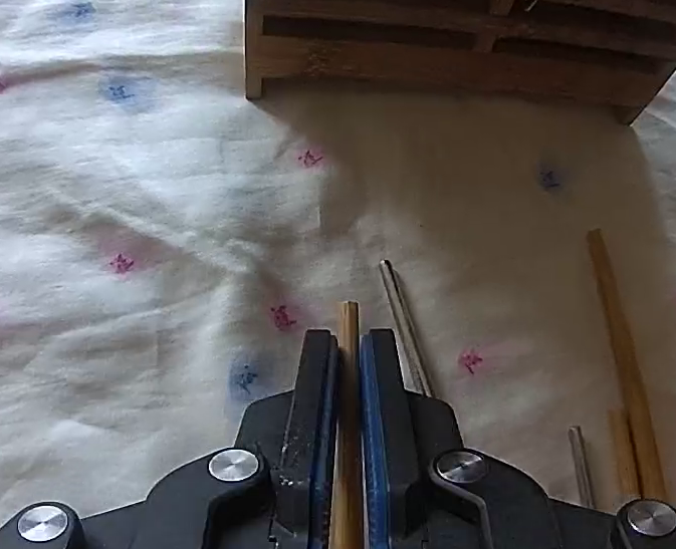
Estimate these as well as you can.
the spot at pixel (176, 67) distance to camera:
18 cm
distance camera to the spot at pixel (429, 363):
16 cm
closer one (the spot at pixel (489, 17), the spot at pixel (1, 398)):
the spot at pixel (1, 398)
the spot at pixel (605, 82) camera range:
18 cm
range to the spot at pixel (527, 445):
15 cm
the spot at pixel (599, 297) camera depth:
17 cm
